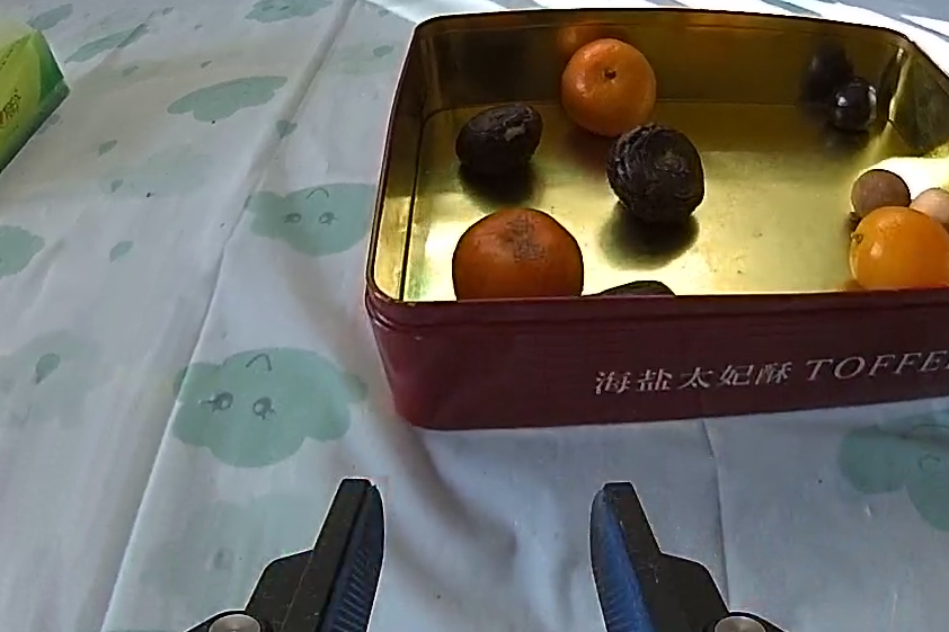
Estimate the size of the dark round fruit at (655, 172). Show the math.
Real size: about 3.8 cm
Edges: (634, 129), (680, 221)
Apparent size = sqrt((680 - 634)^2 + (221 - 129)^2) = 103 px
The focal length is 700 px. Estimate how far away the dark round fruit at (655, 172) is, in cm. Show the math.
Depth = focal length * real size / apparent size = 700 * 3.8 / 103 = 25.8 cm
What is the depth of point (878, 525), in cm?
16.7
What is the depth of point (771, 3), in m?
0.40
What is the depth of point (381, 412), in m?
0.21
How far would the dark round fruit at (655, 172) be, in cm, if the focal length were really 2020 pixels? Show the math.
Depth = focal length * real size / apparent size = 2020 * 3.8 / 103 = 74.5 cm
